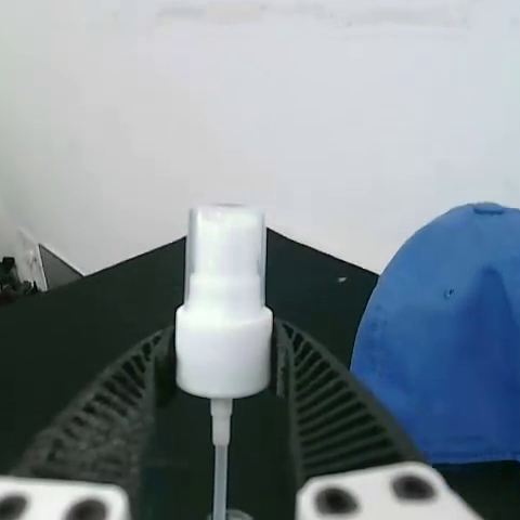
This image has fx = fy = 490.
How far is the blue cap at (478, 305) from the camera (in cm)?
25.2
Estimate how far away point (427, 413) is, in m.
0.241
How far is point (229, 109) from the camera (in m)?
0.549
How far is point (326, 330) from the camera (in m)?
0.354
